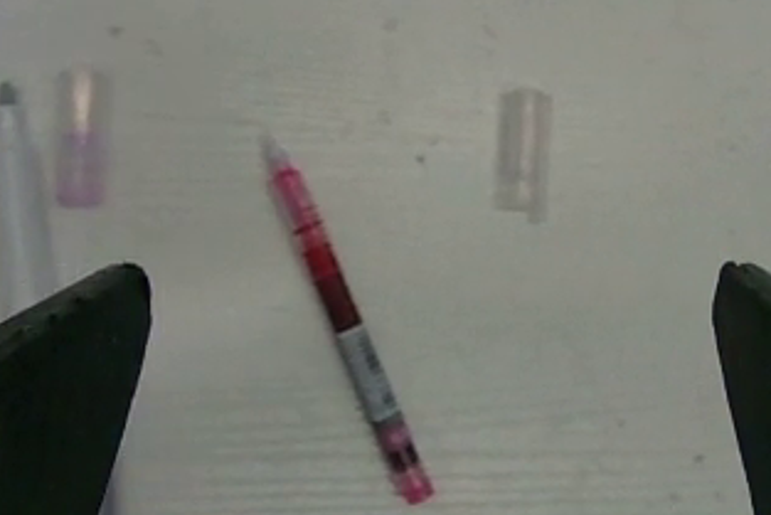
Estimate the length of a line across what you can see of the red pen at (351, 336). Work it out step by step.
True span ≈ 12.2 cm
Edge pixels: (268, 137), (420, 501)
Apparent span = √((420 − 268)² + (501 − 137)²) = 394 px
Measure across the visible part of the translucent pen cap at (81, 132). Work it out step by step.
True span ≈ 4.1 cm
Edge pixels: (79, 208), (84, 68)
Apparent span = √((84 − 79)² + (208 − 68)²) = 140 px
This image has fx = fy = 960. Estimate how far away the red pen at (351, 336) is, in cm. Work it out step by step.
Distance = focal length × true span / apparent span = 960 × 12.2 / 394 = 29.7 cm
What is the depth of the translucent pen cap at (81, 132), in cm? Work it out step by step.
Distance = focal length × true span / apparent span = 960 × 4.1 / 140 = 28.1 cm
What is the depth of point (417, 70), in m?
0.32
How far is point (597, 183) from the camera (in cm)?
33.3
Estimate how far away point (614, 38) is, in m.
0.34
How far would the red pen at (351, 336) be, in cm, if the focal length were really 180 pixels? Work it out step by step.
Distance = focal length × true span / apparent span = 180 × 12.2 / 394 = 5.6 cm
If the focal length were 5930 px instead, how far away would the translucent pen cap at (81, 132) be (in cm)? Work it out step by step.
Distance = focal length × true span / apparent span = 5930 × 4.1 / 140 = 173.7 cm
